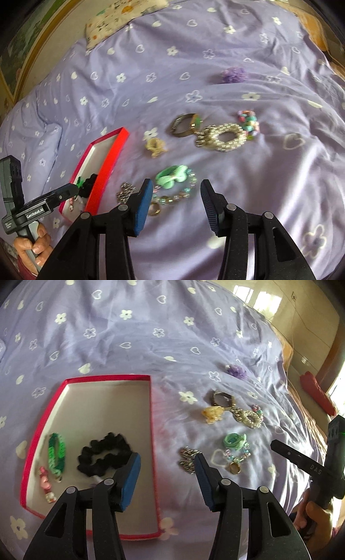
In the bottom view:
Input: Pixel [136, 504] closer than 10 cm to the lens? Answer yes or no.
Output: no
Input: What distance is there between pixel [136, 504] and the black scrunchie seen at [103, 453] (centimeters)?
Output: 8.6 cm
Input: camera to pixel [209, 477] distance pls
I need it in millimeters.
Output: 83 mm
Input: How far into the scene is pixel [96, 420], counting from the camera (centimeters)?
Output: 21.5 cm
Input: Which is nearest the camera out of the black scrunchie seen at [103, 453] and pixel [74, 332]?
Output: the black scrunchie seen at [103, 453]
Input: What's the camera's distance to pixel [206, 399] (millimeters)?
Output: 310 mm
